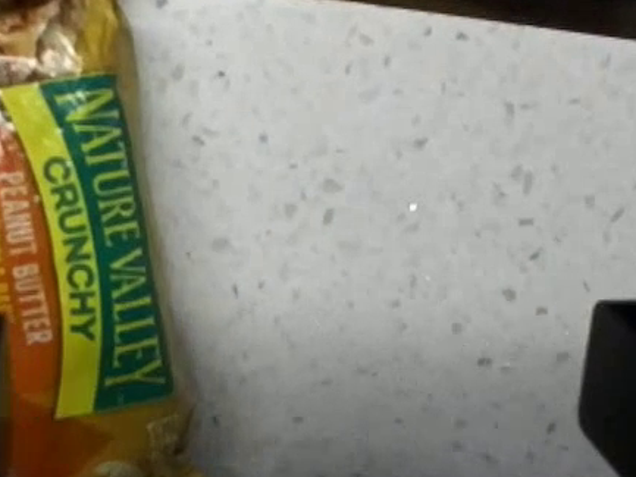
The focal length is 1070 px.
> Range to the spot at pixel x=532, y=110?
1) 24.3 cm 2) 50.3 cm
1
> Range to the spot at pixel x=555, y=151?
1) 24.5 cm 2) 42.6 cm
1
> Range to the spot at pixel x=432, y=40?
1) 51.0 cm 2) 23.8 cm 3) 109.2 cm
2
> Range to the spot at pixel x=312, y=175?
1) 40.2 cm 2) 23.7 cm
2
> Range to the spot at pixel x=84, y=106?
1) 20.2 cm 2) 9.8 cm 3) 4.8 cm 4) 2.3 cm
1
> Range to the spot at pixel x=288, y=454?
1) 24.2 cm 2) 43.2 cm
1
